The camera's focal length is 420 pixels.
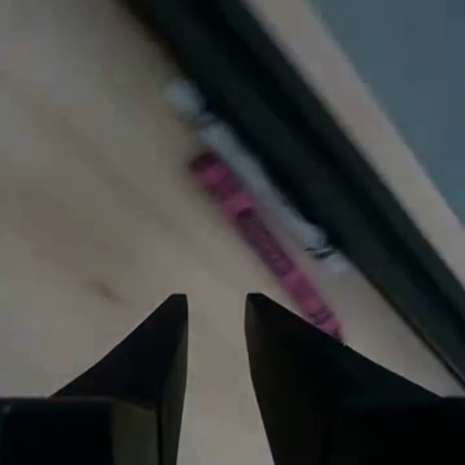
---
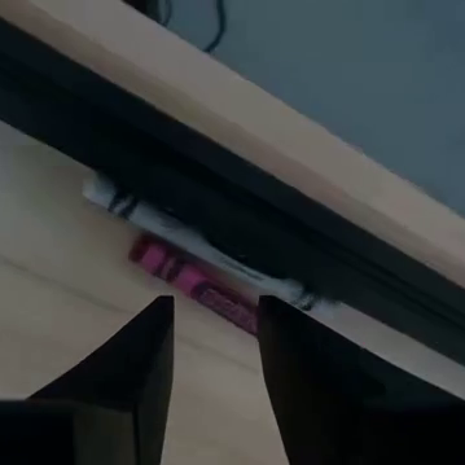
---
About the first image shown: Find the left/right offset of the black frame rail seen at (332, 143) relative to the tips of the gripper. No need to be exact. Right 3 centimeters
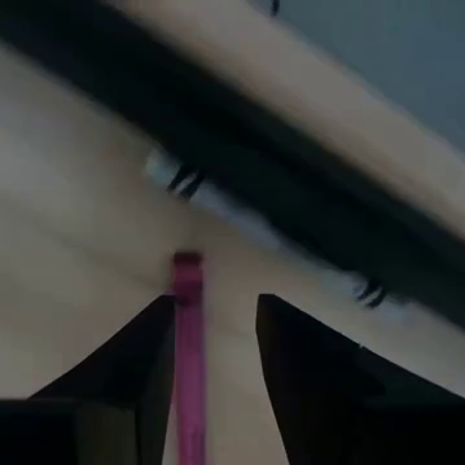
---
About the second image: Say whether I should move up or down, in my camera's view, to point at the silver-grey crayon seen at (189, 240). Up
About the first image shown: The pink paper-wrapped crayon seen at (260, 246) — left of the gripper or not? No
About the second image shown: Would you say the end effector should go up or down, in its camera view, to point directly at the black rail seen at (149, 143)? Up
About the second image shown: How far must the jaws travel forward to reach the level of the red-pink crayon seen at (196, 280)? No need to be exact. About 2 centimeters
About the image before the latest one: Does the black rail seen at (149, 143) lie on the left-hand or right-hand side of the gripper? Left
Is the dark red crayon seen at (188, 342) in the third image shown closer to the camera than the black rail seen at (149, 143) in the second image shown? No
